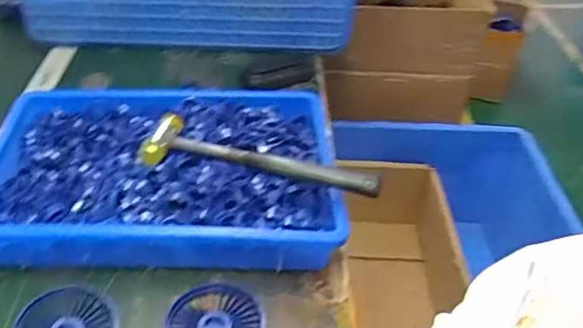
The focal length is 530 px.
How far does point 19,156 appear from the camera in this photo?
56.6cm

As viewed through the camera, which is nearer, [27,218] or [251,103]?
[27,218]

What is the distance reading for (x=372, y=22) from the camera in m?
1.032

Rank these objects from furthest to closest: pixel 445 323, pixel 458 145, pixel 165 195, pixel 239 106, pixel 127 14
pixel 458 145, pixel 127 14, pixel 239 106, pixel 165 195, pixel 445 323

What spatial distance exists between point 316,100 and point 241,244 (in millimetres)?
232

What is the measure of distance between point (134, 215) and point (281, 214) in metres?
0.140

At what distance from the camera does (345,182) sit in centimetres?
50.5

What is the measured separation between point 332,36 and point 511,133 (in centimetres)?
40.3

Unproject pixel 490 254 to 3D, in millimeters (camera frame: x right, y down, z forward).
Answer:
(413, 191, 1161)

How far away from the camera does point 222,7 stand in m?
0.803

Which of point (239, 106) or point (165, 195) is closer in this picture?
point (165, 195)

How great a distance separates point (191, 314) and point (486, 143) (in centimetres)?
74.1

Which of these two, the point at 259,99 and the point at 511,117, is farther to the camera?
the point at 511,117

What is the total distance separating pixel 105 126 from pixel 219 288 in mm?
256

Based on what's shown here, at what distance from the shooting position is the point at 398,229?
1048 mm

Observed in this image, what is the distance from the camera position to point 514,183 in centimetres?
109.6

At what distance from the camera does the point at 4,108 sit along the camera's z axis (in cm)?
138.7

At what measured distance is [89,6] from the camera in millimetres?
772

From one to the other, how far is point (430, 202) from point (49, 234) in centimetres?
75.4

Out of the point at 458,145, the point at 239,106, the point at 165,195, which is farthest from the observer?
the point at 458,145

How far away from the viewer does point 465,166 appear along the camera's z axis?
41.81 inches

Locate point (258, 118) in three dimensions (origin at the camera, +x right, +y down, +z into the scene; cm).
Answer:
(-3.8, -5.1, 59.1)

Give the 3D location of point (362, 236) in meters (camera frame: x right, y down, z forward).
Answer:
(0.133, 0.139, 1.030)
